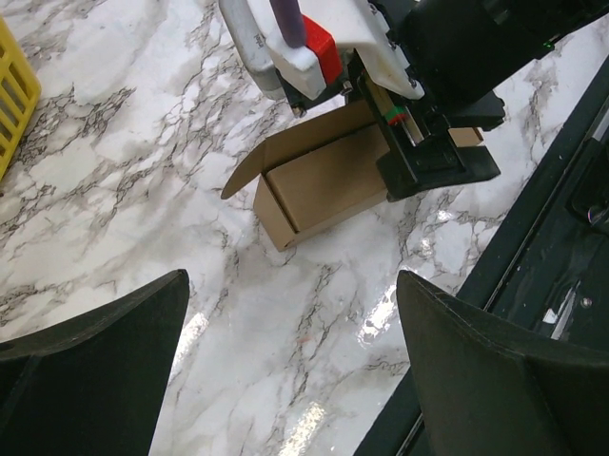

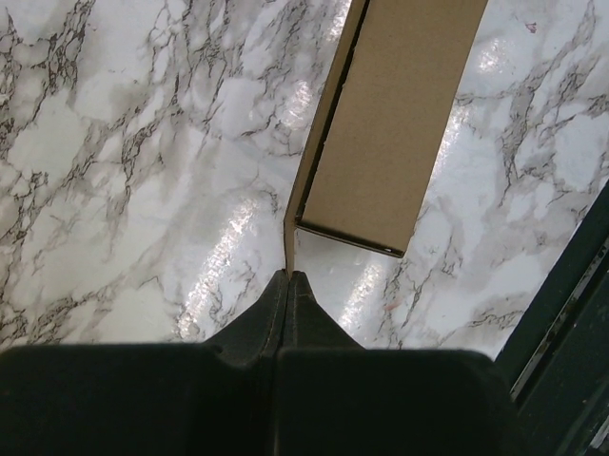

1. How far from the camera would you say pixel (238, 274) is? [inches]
10.5 inches
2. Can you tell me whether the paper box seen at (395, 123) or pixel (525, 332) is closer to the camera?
the paper box seen at (395, 123)
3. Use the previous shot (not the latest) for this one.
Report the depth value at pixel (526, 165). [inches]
16.4 inches
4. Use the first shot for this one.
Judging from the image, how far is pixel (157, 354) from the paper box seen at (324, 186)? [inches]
6.9 inches
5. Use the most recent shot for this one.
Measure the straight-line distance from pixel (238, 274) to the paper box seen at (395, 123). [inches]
6.1 inches
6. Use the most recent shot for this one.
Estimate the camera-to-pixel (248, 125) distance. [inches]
10.2 inches
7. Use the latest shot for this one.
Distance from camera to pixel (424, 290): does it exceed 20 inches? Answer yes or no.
no
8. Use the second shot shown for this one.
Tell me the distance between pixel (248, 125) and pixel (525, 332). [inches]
10.1 inches
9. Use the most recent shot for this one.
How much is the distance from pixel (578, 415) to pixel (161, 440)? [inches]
14.2 inches
